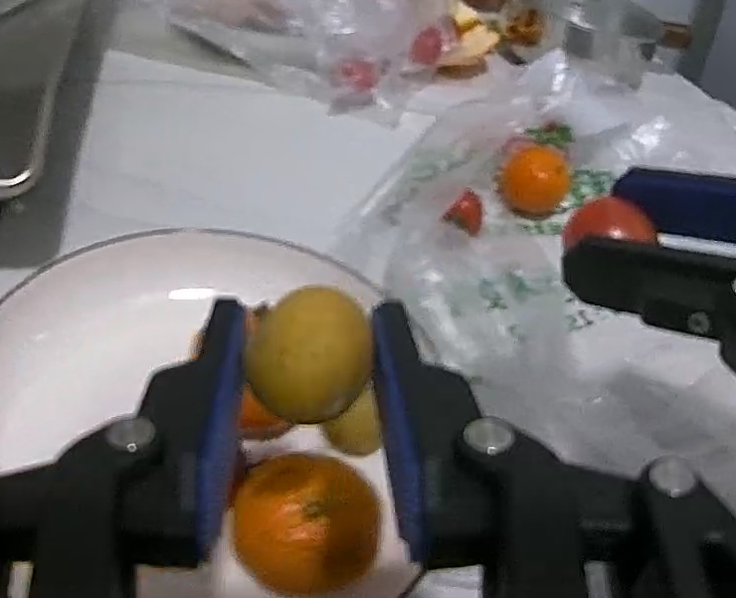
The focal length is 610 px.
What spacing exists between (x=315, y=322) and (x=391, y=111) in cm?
31.8

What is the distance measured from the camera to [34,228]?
275 millimetres

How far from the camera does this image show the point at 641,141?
36.7cm

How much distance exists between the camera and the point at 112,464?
0.075m

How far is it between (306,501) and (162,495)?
9.2 centimetres

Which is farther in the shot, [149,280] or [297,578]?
[149,280]

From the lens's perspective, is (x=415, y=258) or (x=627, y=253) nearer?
(x=627, y=253)

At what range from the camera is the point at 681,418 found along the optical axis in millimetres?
260

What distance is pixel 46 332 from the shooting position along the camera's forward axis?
0.697 ft

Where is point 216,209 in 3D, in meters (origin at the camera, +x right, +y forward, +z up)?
(-0.080, 0.312, 0.046)

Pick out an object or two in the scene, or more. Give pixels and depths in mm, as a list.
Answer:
- white plate (90, 322): 225 mm
- yellow fruit (308, 364): 108 mm
- tomato (609, 220): 148 mm

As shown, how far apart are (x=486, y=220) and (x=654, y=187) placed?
0.618 ft

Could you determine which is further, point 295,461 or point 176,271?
point 176,271

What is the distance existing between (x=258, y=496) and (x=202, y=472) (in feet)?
0.302

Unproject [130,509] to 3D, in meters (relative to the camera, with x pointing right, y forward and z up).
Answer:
(-0.030, 0.073, -0.029)

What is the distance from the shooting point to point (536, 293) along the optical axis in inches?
12.01

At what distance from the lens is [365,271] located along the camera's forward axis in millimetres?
280

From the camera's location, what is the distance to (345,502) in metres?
0.166
